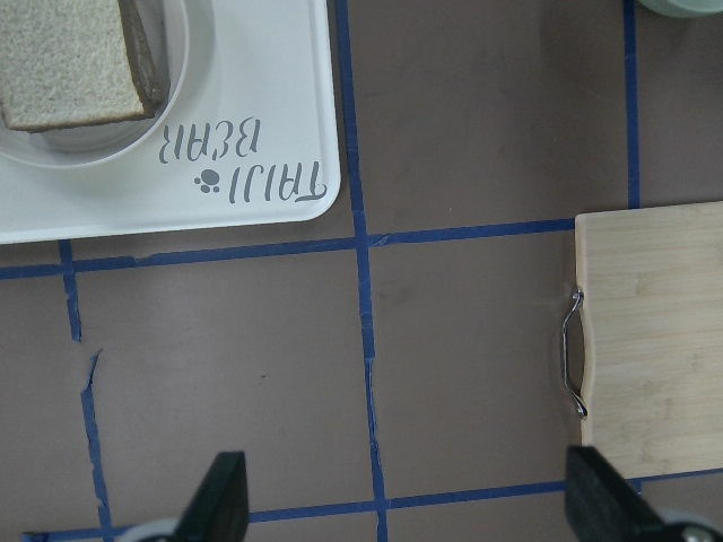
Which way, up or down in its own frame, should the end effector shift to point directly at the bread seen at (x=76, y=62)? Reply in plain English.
In the tool frame, pointing straight at the bread seen at (x=76, y=62) requires the gripper to move up.
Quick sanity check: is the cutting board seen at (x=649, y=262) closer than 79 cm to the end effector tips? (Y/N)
Y
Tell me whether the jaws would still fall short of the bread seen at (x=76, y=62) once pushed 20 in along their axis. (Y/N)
N
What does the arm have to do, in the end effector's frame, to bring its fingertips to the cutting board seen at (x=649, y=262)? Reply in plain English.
The TCP reaches the cutting board seen at (x=649, y=262) after a tool-frame translation of 22.9 cm right, 3.3 cm up and 29.1 cm forward.
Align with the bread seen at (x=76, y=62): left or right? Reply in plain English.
In the photo, the bread seen at (x=76, y=62) is found to the left of the gripper.
